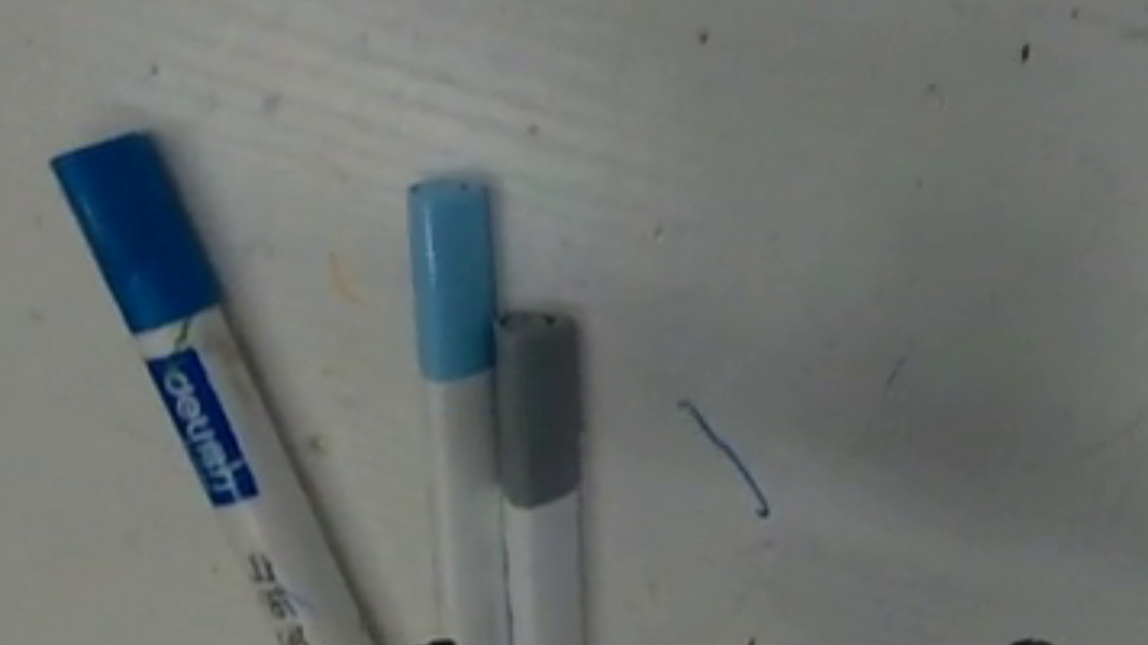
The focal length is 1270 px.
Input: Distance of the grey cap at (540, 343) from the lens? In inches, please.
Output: roughly 8.0 in
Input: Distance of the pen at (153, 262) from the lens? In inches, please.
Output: roughly 8.1 in
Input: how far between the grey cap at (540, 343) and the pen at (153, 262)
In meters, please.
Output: roughly 0.065 m
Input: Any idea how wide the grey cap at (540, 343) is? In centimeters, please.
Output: roughly 1.4 cm
